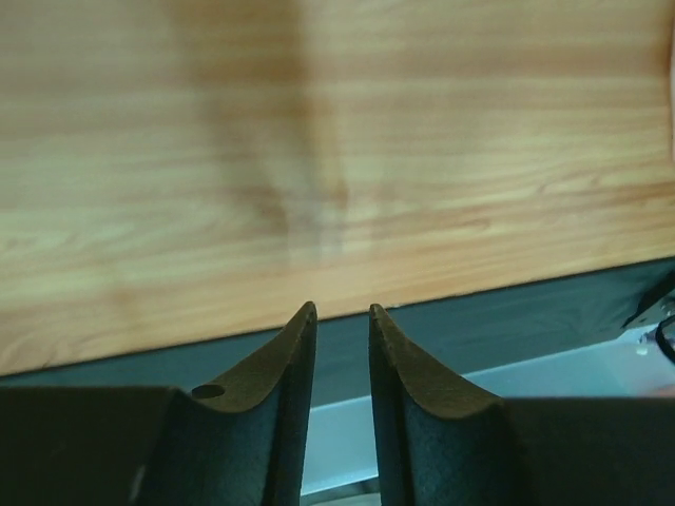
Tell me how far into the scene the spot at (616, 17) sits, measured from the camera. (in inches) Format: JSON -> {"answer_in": 4.2}
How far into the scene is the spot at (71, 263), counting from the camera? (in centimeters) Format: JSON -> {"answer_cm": 13.2}
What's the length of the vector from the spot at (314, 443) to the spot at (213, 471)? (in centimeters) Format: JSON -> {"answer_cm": 35.9}
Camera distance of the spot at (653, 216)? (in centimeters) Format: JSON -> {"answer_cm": 19.7}
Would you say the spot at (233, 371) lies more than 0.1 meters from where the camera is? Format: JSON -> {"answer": false}
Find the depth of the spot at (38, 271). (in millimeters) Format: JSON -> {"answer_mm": 131}
